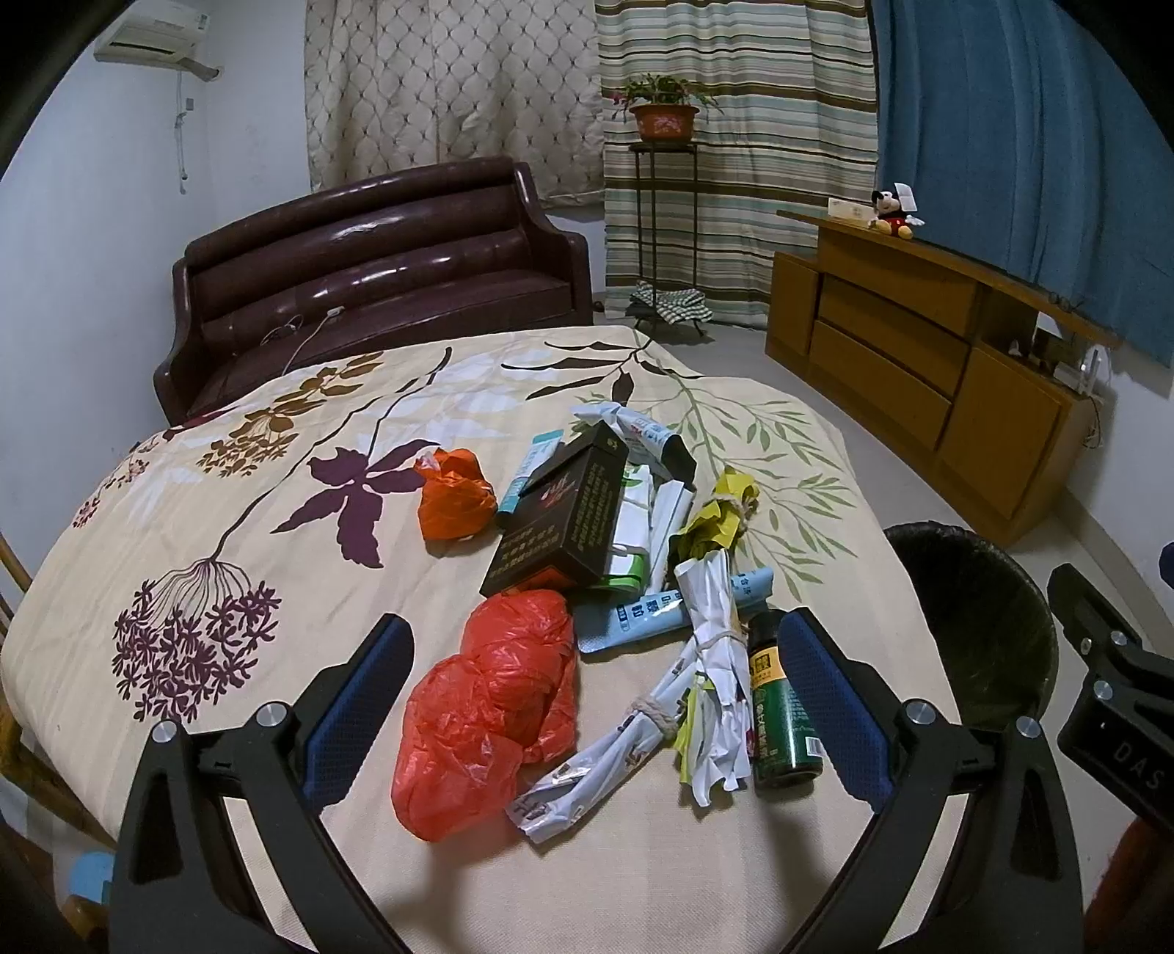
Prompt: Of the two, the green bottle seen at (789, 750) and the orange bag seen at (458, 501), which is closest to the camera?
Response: the green bottle

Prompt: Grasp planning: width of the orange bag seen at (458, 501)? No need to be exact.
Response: 4 centimetres

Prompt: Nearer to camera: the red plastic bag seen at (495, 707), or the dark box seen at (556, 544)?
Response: the red plastic bag

